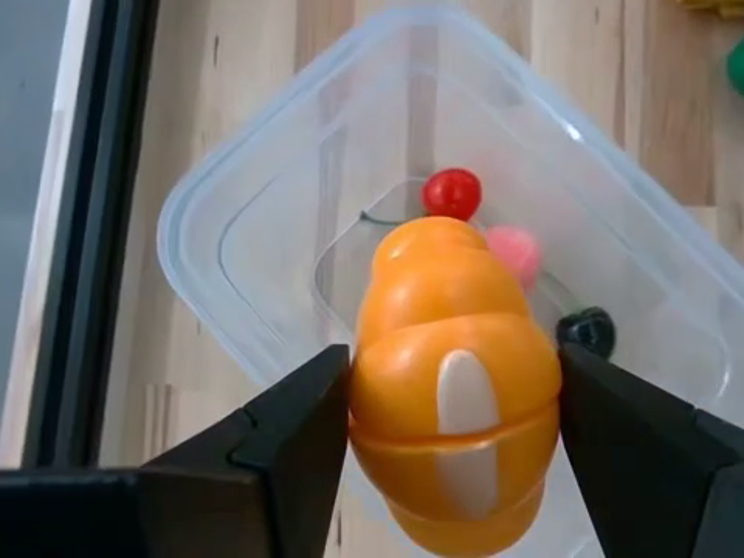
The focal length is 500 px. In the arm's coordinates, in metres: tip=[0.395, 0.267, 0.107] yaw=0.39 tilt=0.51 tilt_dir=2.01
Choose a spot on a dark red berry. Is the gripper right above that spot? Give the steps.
Dark red berry: at (586, 327)
Where the gripper would land: (461, 371)
Error right in the picture ≈ 0.059 m
Error up in the picture ≈ 0.017 m
Picture right, in the arm's axes = (cos(yaw), sin(yaw)) = (cos(0.39), sin(0.39)) = (0.925, 0.380)
Picture up, in the arm's axes = (-sin(yaw), cos(yaw)) = (-0.380, 0.925)
Move = error right · picture right + error up · picture up = 0.059 · (0.925, 0.380) + 0.017 · (-0.380, 0.925) = (0.048, 0.038) m
New position = tip + move = (0.395, 0.267) + (0.048, 0.038) = (0.443, 0.305) m
Length of the move = √(0.048² + 0.038²) = 0.061 m
Lined up (within 0.02 m)? 0.061 ≥ 0.02, so no
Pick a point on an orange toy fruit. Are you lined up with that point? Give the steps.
Orange toy fruit: at (454, 382)
Where the gripper would land: (461, 371)
Error right in the picture ≈ -0.002 m
Error up in the picture ≈ -0.001 m
Picture right, in the arm's axes = (cos(yaw), sin(yaw)) = (cos(0.39), sin(0.39)) = (0.925, 0.380)
Picture up, in the arm's axes = (-sin(yaw), cos(yaw)) = (-0.380, 0.925)
Move = error right · picture right + error up · picture up = -0.002 · (0.925, 0.380) + (-0.001) · (-0.380, 0.925) = (-0.001, -0.002) m
New position = tip + move = (0.395, 0.267) + (-0.001, -0.002) = (0.394, 0.265) m
Length of the move = √((-0.001)² + (-0.002)²) = 0.002 m
Lined up (within 0.02 m)? 0.002 < 0.02, so yes
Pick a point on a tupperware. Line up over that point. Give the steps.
Tupperware: at (420, 99)
Where the gripper would land: (461, 371)
Error right in the picture ≈ -0.010 m
Error up in the picture ≈ 0.127 m
Picture right, in the arm's axes = (cos(yaw), sin(yaw)) = (cos(0.39), sin(0.39)) = (0.925, 0.380)
Picture up, in the arm's axes = (-sin(yaw), cos(yaw)) = (-0.380, 0.925)
Move = error right · picture right + error up · picture up = -0.010 · (0.925, 0.380) + 0.127 · (-0.380, 0.925) = (-0.058, 0.114) m
New position = tip + move = (0.395, 0.267) + (-0.058, 0.114) = (0.337, 0.381) m
Length of the move = √((-0.058)² + 0.114²) = 0.128 m
Lined up already (within 0.02 m)? 0.128 ≥ 0.02, so no
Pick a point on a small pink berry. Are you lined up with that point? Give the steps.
Small pink berry: at (513, 245)
Where the gripper would land: (461, 371)
Error right in the picture ≈ 0.028 m
Error up in the picture ≈ 0.049 m
Picture right, in the arm's axes = (cos(yaw), sin(yaw)) = (cos(0.39), sin(0.39)) = (0.925, 0.380)
Picture up, in the arm's axes = (-sin(yaw), cos(yaw)) = (-0.380, 0.925)
Move = error right · picture right + error up · picture up = 0.028 · (0.925, 0.380) + 0.049 · (-0.380, 0.925) = (0.007, 0.056) m
New position = tip + move = (0.395, 0.267) + (0.007, 0.056) = (0.402, 0.323) m
Length of the move = √(0.007² + 0.056²) = 0.056 m
Lined up (within 0.02 m)? 0.056 ≥ 0.02, so no
